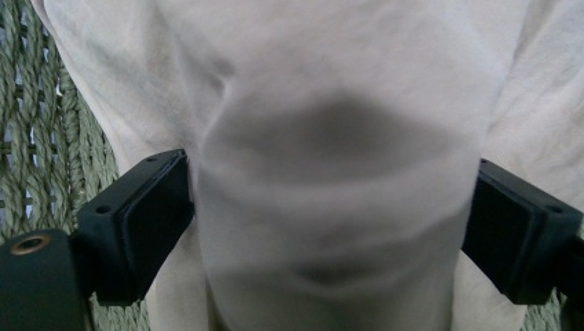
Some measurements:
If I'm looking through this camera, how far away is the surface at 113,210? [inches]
2.6 inches

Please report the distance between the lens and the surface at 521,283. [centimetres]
6.9 centimetres

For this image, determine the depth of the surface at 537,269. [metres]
0.068 metres

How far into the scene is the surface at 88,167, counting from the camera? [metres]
0.146 metres

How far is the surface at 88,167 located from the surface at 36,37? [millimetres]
61 millimetres

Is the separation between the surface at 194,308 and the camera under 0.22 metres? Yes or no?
yes

